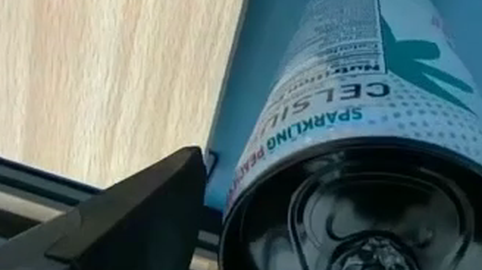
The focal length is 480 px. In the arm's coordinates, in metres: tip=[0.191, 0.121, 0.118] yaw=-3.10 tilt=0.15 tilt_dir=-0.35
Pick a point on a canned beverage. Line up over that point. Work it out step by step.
Canned beverage: at (379, 238)
Where the gripper would land: (351, 171)
Offset right in the image ≈ 0.006 m
Offset up in the image ≈ 0.006 m (as if seen from straight overhead; perspective puts the point's pixel below the landing spot)
Image right, in the arm's axes = (cos(yaw), sin(yaw)) = (cos(-3.10), sin(-3.10)) = (-0.999, -0.042)
Image up, in the arm's axes = (-sin(yaw), cos(yaw)) = (0.042, -0.999)
Move = offset right × image right + offset up × image up = 0.006 × (-0.999, -0.042) + 0.006 × (0.042, -0.999) = (-0.006, -0.006) m
Goal = tip + move = (0.191, 0.121) + (-0.006, -0.006) = (0.185, 0.115) m
Distance to move = √((-0.006)² + (-0.006)²) = 0.008 m
Already lined up (within 0.02 m)? 0.008 < 0.02, so yes
